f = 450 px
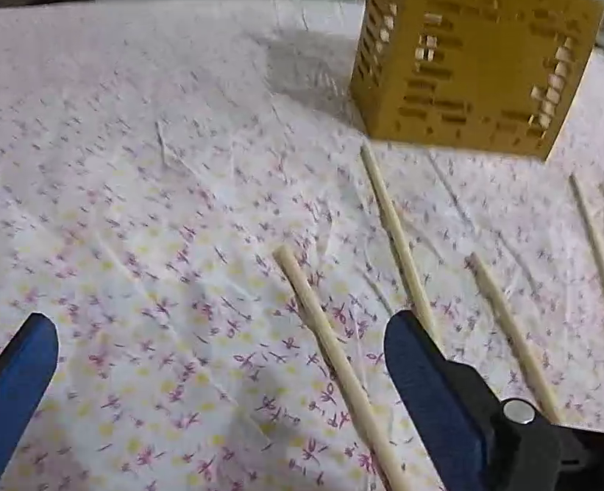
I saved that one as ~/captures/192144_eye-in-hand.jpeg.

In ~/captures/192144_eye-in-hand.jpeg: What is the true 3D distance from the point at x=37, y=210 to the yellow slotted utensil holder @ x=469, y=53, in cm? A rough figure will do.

26 centimeters

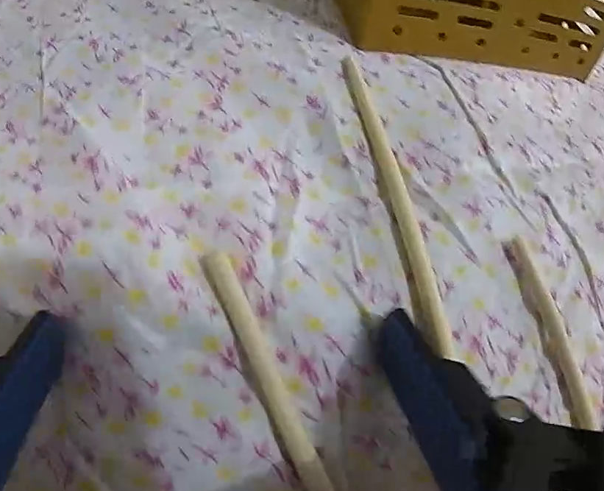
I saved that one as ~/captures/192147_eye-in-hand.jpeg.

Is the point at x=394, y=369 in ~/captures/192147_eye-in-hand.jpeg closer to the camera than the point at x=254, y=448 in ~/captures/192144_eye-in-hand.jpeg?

Yes

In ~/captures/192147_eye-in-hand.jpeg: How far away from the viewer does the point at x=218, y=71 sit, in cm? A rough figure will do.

16 centimeters

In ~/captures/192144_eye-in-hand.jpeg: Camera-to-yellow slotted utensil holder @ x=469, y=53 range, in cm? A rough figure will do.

24 centimeters

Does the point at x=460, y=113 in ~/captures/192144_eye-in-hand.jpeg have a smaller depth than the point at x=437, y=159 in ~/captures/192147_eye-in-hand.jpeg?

No

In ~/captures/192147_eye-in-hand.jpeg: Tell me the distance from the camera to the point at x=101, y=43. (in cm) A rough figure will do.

16 centimeters

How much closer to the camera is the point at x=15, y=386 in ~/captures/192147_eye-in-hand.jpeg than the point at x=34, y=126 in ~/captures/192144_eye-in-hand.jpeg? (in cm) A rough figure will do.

16 centimeters

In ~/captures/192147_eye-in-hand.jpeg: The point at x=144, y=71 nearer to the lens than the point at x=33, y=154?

No

